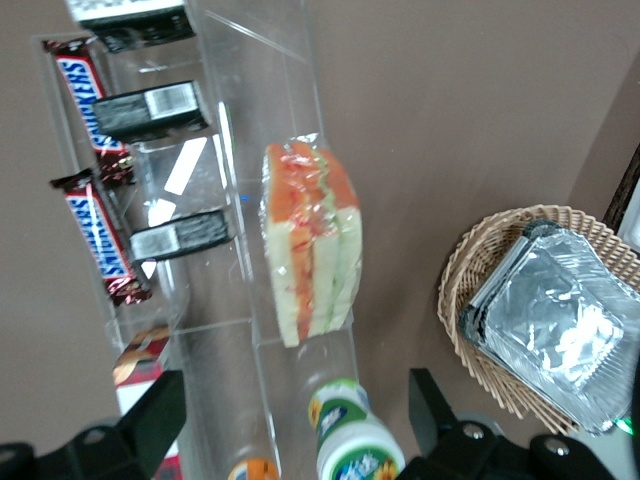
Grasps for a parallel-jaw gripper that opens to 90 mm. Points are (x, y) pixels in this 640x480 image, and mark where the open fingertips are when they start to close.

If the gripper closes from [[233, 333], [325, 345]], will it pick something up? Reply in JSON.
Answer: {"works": false, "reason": "off_balance"}

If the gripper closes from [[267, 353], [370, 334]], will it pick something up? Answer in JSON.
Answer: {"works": false, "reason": "slips"}

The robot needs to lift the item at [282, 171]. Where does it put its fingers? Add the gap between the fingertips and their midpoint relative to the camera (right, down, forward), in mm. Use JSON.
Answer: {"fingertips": [[251, 281], [376, 257]], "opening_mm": 76, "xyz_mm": [-5, 17, 231]}

